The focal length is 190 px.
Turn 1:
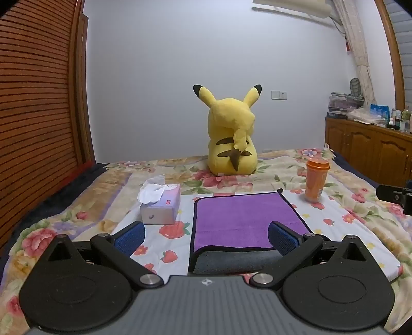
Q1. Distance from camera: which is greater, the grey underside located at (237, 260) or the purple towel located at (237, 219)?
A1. The purple towel.

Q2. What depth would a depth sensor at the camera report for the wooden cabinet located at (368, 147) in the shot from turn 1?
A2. 1162 millimeters.

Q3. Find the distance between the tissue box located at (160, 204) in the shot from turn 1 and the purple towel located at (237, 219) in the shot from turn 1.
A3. 205 millimeters.

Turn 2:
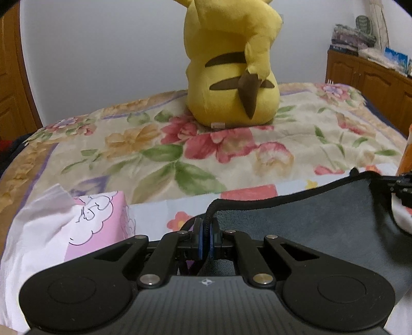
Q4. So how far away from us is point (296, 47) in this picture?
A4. 1171 millimeters.

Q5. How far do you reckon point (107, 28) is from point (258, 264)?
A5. 1464 millimeters.

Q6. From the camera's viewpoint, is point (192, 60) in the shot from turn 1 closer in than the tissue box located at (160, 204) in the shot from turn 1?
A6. No.

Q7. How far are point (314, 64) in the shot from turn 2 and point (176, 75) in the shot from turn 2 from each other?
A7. 1197 millimeters.

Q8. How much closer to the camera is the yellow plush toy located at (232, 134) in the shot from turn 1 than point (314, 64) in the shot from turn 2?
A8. 461 millimeters.

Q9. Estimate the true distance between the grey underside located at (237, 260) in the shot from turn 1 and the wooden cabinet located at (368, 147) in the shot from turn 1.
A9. 1585 millimeters.

